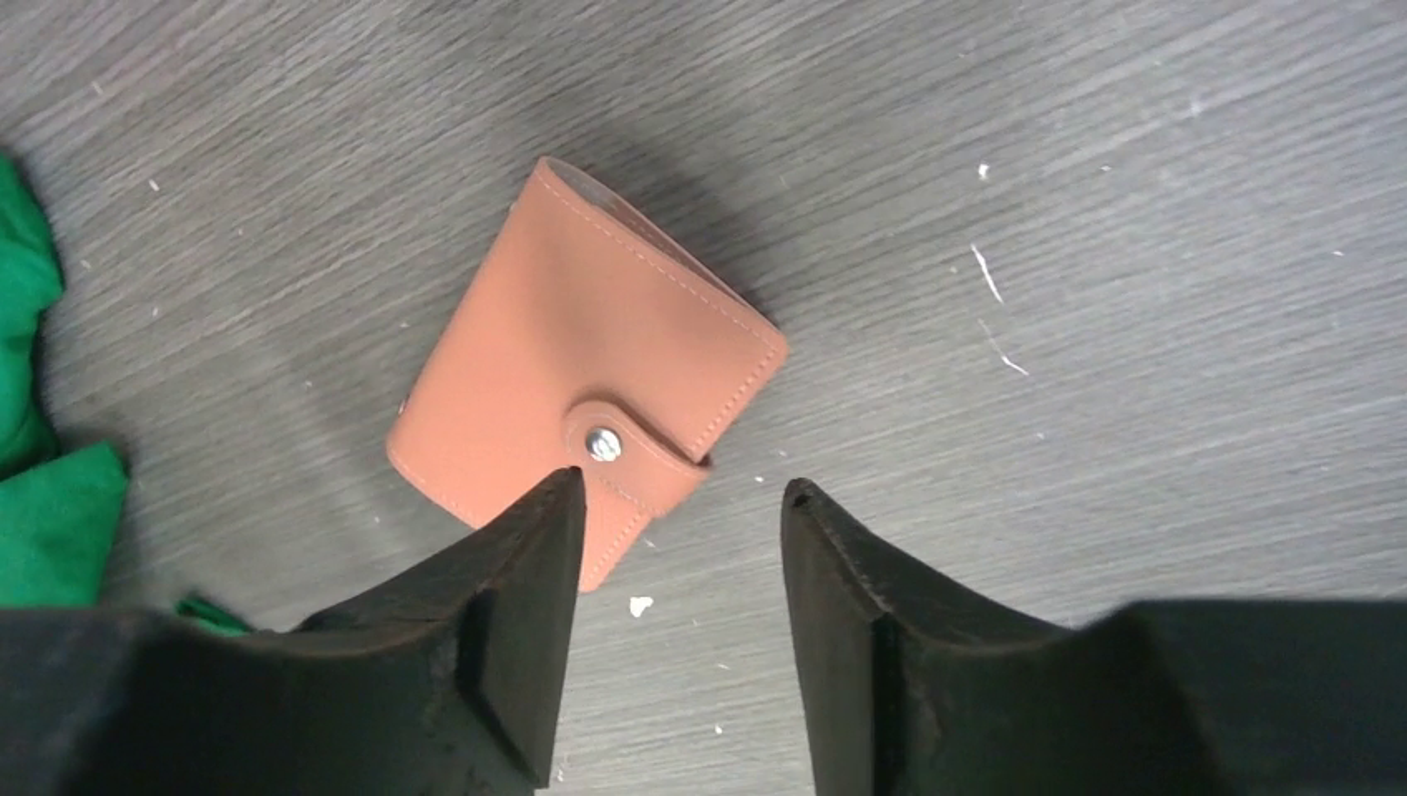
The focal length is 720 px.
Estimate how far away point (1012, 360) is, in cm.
18.6
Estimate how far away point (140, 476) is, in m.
0.263
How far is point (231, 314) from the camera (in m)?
0.224
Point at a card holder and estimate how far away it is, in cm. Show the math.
Pixel: (603, 360)
Edges: (459, 304), (707, 470)
Span in pixels = sqrt((707 - 459)^2 + (470 - 304)^2) = 298 px
Actual span ≈ 7.9 cm
Depth = focal length * actual span / span in pixels = 720 * 7.9 / 298 = 19.1 cm
